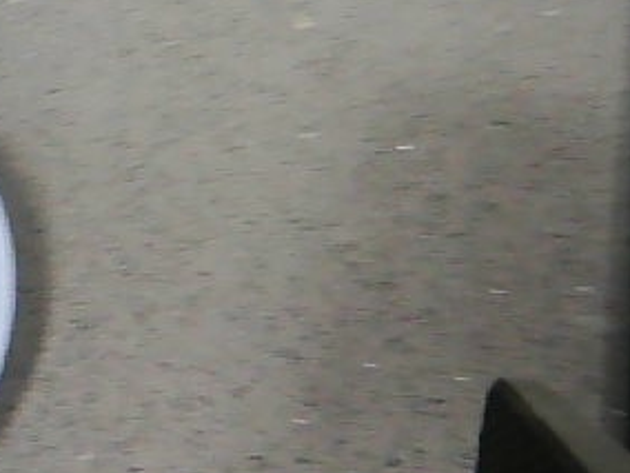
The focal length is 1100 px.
Q1. which is nearer, the point at [402, 391] or the point at [440, 36]
A1. the point at [402, 391]

Q2. How far off is the point at [402, 156] from the point at [482, 101]? No need to be exact.
A2. about 2 in

Q3. Estimate how far from the lens the point at [482, 101] is. No need to be exact.
A3. about 19 in

Q4. how far away is the point at [402, 391] from the point at [478, 385]
No need to be exact.
A4. about 1 in

Q5. At what distance from the camera does the point at [402, 156] appear? No need to be exact.
A5. about 18 in

Q6. Compute the depth of the point at [109, 316] in camera coordinates. No need to be exact.
A6. about 16 in

Q7. What's the depth to the point at [478, 385]? No need to be exact.
A7. about 16 in

Q8. How far are the point at [440, 36] and the point at [129, 194] from each other? No need to be exact.
A8. about 6 in

